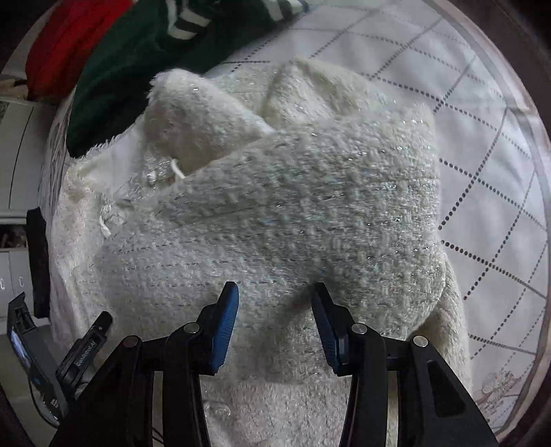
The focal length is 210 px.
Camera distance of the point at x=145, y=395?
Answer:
4.2 cm from the camera.
